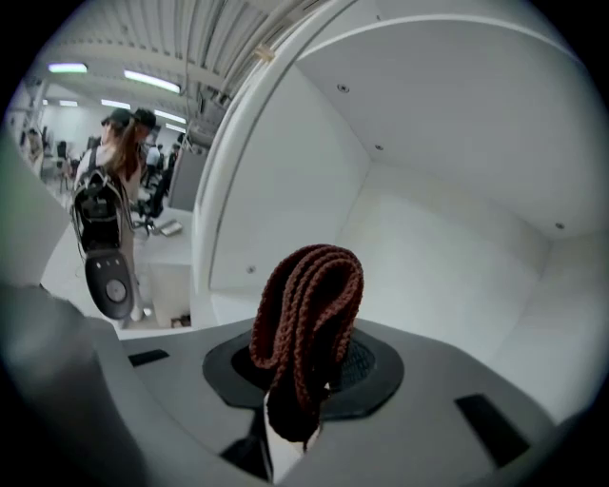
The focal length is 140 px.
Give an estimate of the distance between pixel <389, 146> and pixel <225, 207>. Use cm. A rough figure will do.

27 cm.

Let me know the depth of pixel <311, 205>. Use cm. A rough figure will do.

23 cm.

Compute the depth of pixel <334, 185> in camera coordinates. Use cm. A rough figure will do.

24 cm.

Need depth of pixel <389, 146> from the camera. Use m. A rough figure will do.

0.20 m.

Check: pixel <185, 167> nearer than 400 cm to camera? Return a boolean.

True

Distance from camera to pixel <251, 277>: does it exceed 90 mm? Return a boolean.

True

